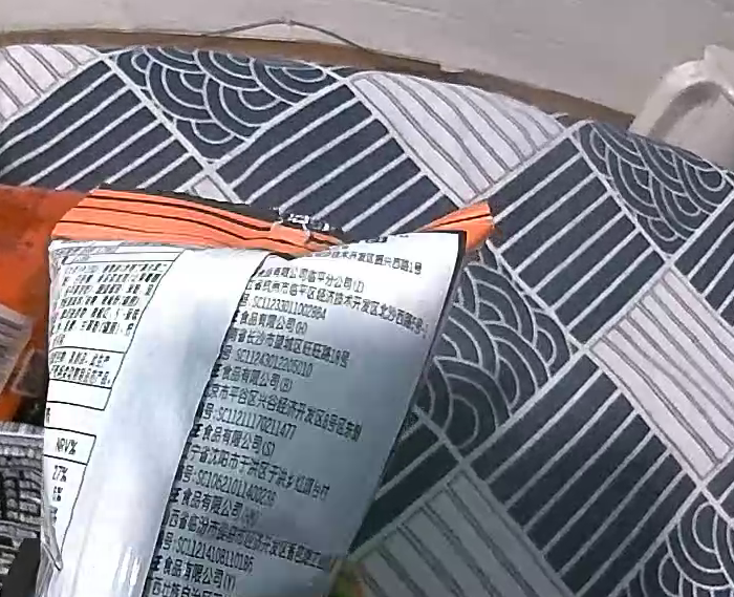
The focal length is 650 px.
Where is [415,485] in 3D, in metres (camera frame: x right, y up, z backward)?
(0.018, -0.061, -0.213)

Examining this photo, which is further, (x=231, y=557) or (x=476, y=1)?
(x=476, y=1)

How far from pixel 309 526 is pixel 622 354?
0.685 ft

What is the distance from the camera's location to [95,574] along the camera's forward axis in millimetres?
72

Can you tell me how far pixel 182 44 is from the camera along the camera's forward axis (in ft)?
2.616

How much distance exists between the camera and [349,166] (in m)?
0.259

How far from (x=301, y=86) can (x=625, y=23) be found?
65.5 centimetres

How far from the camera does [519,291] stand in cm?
25.7

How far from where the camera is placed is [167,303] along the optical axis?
86mm

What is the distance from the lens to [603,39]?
0.759 meters

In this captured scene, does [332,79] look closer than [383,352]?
No

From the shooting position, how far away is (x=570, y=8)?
729mm

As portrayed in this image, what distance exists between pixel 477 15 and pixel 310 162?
0.608 meters

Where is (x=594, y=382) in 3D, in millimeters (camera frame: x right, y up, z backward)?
(91, -29, -244)

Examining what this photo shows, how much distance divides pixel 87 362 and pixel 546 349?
197mm

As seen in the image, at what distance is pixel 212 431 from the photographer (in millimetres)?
76

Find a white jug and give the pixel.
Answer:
[720, 109]

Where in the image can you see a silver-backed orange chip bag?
(228, 403)

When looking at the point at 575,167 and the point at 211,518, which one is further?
the point at 575,167
